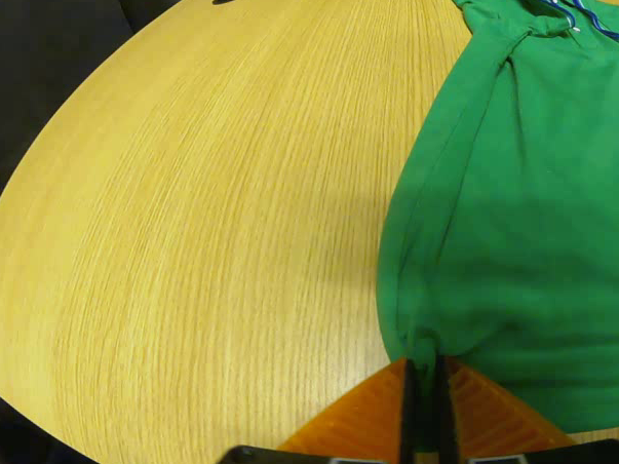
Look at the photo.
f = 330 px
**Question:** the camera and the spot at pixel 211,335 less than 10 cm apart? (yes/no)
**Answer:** No.

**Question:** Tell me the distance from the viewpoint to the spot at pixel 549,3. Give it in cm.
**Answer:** About 18.1 cm.

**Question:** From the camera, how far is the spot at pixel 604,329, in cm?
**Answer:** About 9.8 cm.

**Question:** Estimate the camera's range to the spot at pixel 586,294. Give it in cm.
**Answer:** About 10.7 cm.

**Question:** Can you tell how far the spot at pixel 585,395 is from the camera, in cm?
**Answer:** About 9.2 cm.

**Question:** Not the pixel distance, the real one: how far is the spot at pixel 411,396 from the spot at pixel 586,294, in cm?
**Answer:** About 9.6 cm.

